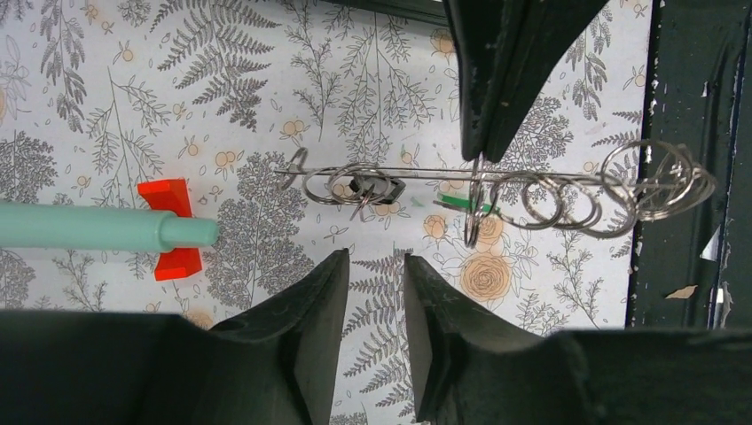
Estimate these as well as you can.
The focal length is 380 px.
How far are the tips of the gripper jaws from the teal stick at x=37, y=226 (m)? 0.277 meters.
